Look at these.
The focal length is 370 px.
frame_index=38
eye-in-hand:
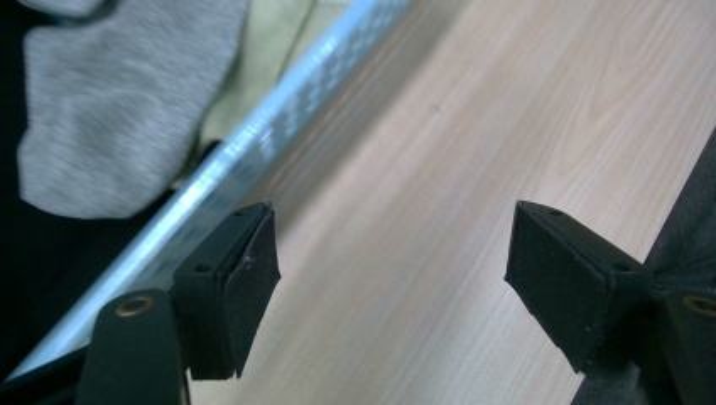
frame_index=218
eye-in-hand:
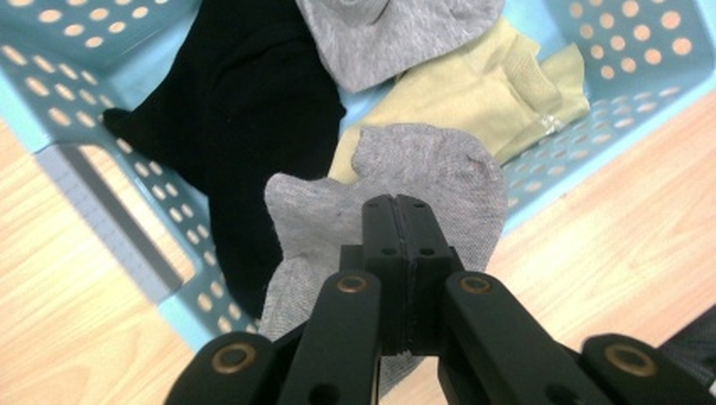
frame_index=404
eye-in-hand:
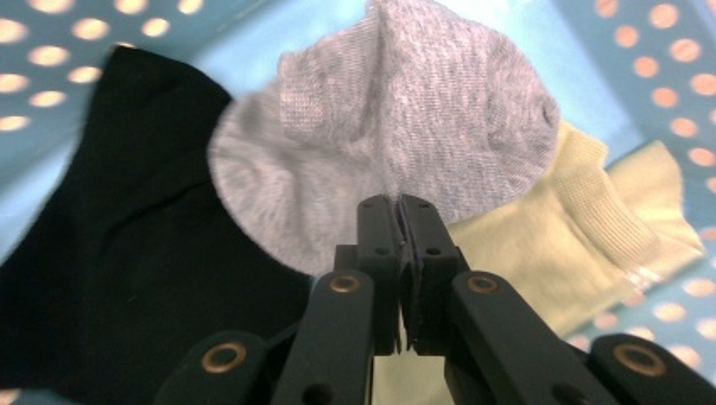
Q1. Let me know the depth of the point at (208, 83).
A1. From the viewpoint of this photo, the point at (208, 83) is 142 millimetres away.

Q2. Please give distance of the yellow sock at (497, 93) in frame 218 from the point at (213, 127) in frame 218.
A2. The distance of the yellow sock at (497, 93) in frame 218 from the point at (213, 127) in frame 218 is about 175 millimetres.

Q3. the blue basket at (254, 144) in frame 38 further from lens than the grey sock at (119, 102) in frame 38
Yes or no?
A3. No

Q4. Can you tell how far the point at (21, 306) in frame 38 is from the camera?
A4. By my estimate, the point at (21, 306) in frame 38 is 146 millimetres from the camera.

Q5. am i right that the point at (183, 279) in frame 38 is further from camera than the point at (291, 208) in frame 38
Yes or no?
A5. No

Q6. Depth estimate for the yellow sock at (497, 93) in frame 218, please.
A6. The distance from the camera to the yellow sock at (497, 93) in frame 218 is 226 millimetres.

